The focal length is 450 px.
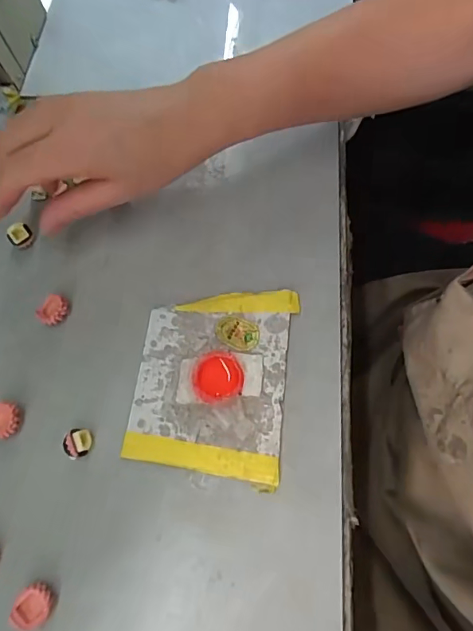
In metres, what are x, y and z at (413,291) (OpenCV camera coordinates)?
(0.180, -0.027, 0.469)

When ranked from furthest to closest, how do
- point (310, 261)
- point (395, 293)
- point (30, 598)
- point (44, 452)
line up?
1. point (395, 293)
2. point (310, 261)
3. point (44, 452)
4. point (30, 598)

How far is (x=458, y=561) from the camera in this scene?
0.258 meters

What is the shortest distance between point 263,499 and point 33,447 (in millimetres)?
139

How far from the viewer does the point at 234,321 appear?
290 mm

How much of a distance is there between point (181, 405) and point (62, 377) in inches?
3.10

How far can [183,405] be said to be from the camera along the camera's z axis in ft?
0.898

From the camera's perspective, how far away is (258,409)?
0.271 metres

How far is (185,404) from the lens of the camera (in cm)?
27.3

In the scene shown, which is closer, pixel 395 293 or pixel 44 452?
pixel 44 452

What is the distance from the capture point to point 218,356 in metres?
0.279

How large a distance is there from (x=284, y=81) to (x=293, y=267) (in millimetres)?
116

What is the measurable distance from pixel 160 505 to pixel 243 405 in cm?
7.2

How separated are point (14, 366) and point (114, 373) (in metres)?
0.065

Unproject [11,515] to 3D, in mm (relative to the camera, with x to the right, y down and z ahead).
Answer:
(-128, 112, 262)

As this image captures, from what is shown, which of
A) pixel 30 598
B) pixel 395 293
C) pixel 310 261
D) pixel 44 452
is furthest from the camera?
pixel 395 293

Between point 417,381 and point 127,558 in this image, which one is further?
point 417,381

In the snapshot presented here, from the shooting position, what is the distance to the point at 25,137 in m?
0.253

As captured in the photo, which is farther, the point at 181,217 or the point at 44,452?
the point at 181,217

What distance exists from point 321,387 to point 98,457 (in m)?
0.138

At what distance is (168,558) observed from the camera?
0.253 m

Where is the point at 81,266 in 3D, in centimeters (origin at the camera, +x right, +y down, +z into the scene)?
(-10.6, -3.4, 30.5)

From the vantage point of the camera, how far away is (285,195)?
1.074 ft
